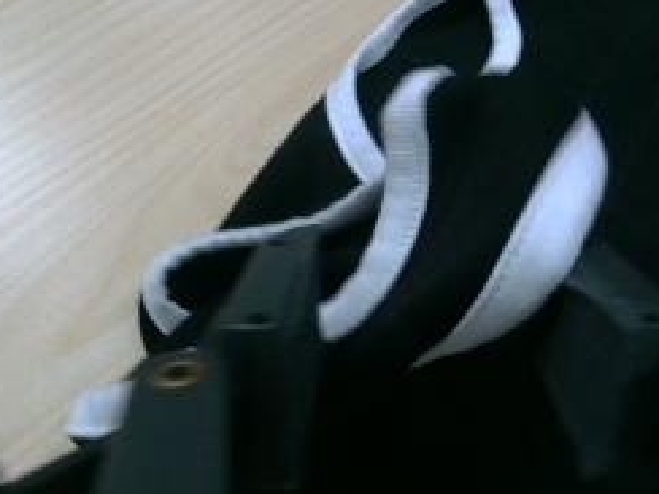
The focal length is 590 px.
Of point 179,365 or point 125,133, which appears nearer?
point 179,365

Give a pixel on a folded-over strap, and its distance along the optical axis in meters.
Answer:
(417, 190), 0.104 meters

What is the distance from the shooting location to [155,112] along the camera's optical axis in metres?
0.228

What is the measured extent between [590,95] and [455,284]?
154mm

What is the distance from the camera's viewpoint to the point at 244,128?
219mm

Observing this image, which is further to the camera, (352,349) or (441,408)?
(441,408)

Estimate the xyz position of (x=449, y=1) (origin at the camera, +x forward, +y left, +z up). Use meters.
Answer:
(0.236, -0.050, 0.102)

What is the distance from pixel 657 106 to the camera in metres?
0.201

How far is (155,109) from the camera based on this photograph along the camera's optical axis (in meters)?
0.228

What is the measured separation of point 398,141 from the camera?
4.27 inches

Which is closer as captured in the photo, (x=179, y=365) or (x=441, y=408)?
(x=179, y=365)

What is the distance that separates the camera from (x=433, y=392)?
15.0 cm

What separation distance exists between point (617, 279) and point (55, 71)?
23.6 cm

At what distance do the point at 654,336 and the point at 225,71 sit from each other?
0.203m

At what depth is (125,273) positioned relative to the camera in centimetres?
18.8

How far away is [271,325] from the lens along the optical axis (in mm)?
76

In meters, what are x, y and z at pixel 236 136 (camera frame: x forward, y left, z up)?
(0.217, 0.033, 0.041)

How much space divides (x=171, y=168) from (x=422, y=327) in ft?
0.473
